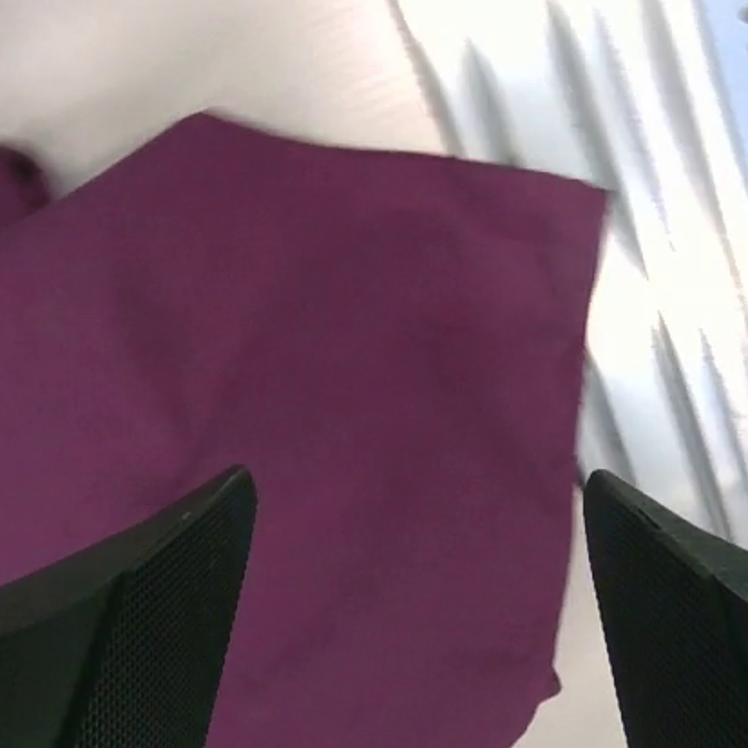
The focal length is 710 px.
> does the gripper's pointing line pass within 2.7 cm of the purple fabric seen at <352, 325>
(yes/no)
No.
> How far forward must the end effector still travel before its fingertips come level with the purple fabric seen at <352, 325>? Give it in centimetres. No need to be exact.
Roughly 11 cm.
